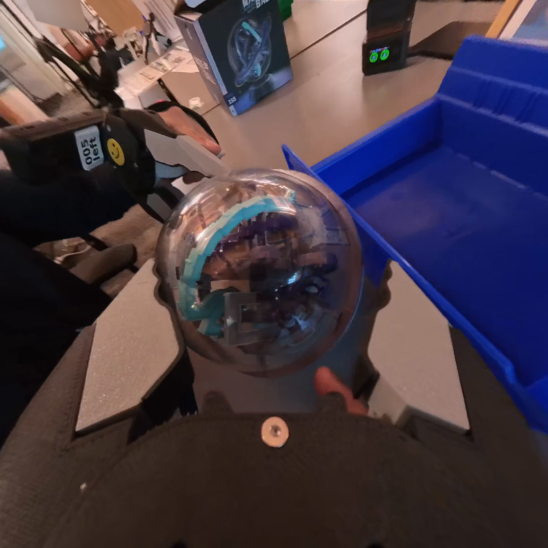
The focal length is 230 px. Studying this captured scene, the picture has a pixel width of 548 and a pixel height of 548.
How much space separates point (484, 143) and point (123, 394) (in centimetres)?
37.8

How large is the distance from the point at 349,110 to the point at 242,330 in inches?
17.94

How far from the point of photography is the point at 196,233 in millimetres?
128

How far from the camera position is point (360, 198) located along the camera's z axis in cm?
30.3

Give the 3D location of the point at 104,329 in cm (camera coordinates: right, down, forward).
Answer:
(-5.8, 1.9, 7.9)

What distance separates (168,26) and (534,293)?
173.2 cm

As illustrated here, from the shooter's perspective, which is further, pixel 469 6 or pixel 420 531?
pixel 469 6

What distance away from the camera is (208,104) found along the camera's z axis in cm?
62.5

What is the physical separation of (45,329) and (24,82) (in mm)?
7578

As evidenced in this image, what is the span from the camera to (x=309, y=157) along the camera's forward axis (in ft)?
1.245

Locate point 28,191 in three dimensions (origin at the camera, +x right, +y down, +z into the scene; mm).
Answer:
(-369, -125, 345)

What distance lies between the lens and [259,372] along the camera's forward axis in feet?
0.425

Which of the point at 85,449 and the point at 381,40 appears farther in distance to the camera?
the point at 381,40

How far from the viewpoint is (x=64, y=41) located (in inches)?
112.44

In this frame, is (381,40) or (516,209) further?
(381,40)

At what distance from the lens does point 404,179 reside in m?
0.296

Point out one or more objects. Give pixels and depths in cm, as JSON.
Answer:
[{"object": "blue bin", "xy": [444, 207], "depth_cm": 25.8}, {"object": "maze ball", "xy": [261, 273], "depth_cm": 12.5}, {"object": "beige table", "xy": [326, 112], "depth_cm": 42.9}, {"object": "product box", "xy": [243, 53], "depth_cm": 47.0}]

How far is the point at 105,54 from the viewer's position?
278.6 cm
